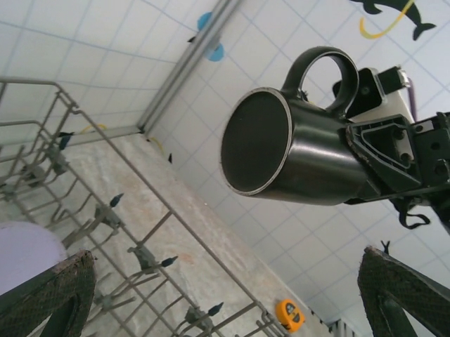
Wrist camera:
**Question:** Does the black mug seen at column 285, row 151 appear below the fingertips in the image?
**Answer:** No.

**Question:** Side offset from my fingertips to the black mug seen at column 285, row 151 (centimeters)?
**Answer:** Just about 3.6 centimeters to the right.

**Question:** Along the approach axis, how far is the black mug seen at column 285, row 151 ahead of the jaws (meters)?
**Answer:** I'd say 0.086 meters.

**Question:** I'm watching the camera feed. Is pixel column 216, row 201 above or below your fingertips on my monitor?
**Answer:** In the image, pixel column 216, row 201 is above the fingertips.

